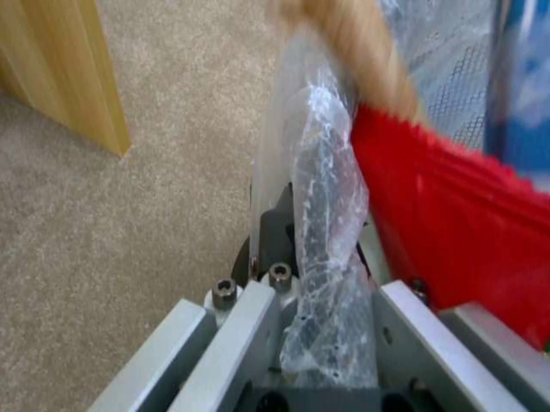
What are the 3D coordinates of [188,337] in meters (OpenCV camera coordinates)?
(-0.023, 0.027, 0.076)

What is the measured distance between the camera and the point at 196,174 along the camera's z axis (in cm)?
44.8

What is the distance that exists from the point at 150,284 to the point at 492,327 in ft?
1.193

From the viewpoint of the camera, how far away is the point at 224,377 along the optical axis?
6.4 centimetres

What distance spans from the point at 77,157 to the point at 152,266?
0.184m

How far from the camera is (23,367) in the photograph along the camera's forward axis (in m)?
0.301

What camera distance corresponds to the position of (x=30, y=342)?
311 mm

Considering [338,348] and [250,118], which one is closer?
[338,348]

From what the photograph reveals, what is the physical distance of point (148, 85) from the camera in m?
0.512

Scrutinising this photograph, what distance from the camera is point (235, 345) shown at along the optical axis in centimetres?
7.1

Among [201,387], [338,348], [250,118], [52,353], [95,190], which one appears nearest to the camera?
[201,387]

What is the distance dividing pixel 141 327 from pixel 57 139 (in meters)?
0.267

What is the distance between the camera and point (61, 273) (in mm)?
347

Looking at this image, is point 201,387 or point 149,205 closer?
point 201,387

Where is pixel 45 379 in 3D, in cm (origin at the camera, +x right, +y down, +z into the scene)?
(-24.2, 13.9, 29.9)

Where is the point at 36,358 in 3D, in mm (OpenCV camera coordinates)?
(-257, 125, 306)

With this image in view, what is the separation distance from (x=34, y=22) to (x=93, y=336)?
284 mm

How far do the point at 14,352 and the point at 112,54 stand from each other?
40.1cm

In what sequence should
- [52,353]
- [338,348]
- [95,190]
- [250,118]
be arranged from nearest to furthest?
[338,348]
[52,353]
[95,190]
[250,118]

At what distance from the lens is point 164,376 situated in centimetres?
6.7

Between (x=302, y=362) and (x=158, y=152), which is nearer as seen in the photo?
(x=302, y=362)

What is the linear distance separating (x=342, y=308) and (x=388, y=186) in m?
0.037

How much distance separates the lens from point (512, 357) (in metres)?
0.066
